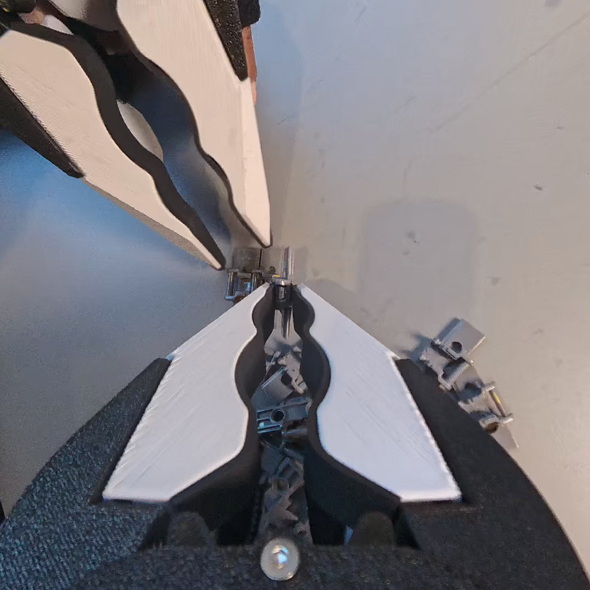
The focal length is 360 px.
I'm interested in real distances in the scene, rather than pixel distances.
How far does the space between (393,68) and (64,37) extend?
136mm

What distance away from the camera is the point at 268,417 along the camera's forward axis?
0.156 m

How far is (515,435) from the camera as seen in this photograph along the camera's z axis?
14.3 cm

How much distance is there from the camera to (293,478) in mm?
151

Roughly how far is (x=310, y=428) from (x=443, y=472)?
1.04 inches

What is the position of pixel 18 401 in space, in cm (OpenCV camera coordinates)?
(-15.4, 6.1, 19.2)

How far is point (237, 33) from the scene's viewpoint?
0.387 feet

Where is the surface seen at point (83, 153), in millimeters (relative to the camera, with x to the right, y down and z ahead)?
(-75, -49, 130)

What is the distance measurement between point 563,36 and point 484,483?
193mm

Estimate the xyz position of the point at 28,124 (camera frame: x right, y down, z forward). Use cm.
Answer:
(-9.0, -5.6, 12.3)

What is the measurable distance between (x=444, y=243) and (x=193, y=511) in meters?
0.144

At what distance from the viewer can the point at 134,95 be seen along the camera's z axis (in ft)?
0.681

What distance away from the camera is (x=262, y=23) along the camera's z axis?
0.659 ft

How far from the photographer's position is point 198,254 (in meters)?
0.161

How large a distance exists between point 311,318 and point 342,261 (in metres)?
0.063

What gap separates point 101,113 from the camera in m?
0.126

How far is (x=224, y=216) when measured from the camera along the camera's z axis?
0.185 m
